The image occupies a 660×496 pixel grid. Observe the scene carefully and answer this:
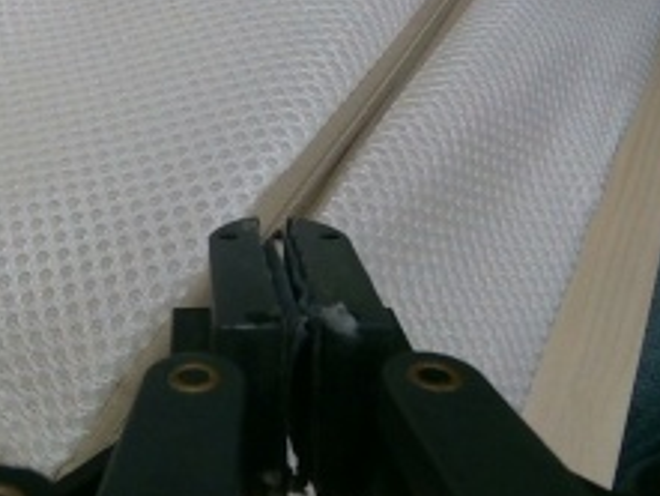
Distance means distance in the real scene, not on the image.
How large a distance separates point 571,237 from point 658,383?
0.378ft

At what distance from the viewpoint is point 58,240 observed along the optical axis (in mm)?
141

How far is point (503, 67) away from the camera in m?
0.222

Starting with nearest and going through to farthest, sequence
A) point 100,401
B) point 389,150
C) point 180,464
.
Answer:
1. point 180,464
2. point 100,401
3. point 389,150

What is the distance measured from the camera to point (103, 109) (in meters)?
0.164

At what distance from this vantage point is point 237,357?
0.080 metres

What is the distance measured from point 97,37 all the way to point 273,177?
2.56 inches

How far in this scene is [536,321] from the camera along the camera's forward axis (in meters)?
0.194

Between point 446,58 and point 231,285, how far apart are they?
15.2 centimetres

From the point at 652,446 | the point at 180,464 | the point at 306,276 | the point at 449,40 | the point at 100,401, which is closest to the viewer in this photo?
the point at 180,464

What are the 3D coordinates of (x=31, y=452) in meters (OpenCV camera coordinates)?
(-0.053, 0.036, 0.109)

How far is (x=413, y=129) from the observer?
19.4 centimetres

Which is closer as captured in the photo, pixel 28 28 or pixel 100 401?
pixel 100 401

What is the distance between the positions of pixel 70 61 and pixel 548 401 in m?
0.158

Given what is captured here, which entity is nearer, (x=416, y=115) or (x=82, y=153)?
(x=82, y=153)

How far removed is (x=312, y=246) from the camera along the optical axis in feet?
0.334

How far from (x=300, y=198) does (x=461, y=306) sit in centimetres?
5.2

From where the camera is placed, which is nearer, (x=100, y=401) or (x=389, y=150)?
(x=100, y=401)

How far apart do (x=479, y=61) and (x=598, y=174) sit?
54mm

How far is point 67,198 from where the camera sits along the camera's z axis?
5.79 inches

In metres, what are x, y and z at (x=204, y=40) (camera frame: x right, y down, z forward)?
(-0.037, -0.061, 0.185)

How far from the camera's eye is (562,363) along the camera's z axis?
0.193 m

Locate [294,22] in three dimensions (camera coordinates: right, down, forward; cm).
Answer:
(-1.2, -7.0, 19.9)
